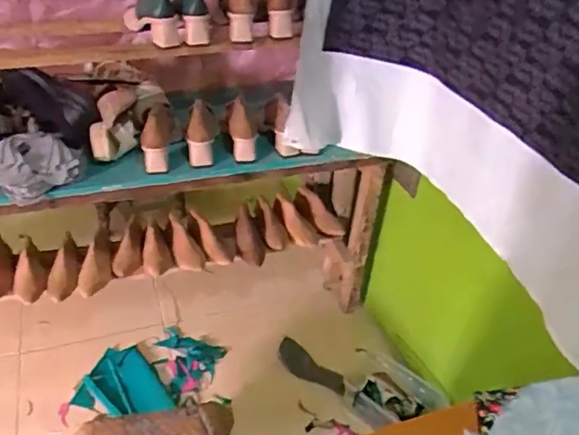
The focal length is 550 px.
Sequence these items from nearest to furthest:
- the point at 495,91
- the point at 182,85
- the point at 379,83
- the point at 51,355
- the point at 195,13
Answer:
the point at 495,91 → the point at 195,13 → the point at 379,83 → the point at 51,355 → the point at 182,85

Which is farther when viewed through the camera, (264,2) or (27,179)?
(264,2)

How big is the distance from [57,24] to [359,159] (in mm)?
842

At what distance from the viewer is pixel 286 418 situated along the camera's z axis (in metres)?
1.48

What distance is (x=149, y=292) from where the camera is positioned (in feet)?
6.02

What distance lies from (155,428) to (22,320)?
2.759 feet

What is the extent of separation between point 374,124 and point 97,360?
3.297ft

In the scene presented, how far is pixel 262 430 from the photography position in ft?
4.82

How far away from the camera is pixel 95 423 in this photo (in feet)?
3.66

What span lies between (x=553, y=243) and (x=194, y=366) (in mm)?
996

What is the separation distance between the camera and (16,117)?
4.014 feet

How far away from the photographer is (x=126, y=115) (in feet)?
4.13

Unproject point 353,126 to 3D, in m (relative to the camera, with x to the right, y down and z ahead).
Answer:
(0.168, -0.242, 1.451)

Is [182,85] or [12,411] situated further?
[182,85]

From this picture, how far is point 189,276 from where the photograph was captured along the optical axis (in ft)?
5.82

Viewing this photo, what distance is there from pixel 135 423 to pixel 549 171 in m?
0.97

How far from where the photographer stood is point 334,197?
65.72 inches

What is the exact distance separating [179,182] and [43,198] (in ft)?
0.94

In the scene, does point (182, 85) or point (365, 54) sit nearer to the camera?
point (365, 54)

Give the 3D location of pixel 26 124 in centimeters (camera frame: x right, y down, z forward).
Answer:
(-60.3, -21.2, 122.9)

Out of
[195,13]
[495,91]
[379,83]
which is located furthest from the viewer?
[379,83]

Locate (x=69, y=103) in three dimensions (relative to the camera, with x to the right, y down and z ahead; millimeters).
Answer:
(-492, -255, 1198)

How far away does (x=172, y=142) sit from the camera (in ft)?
4.34
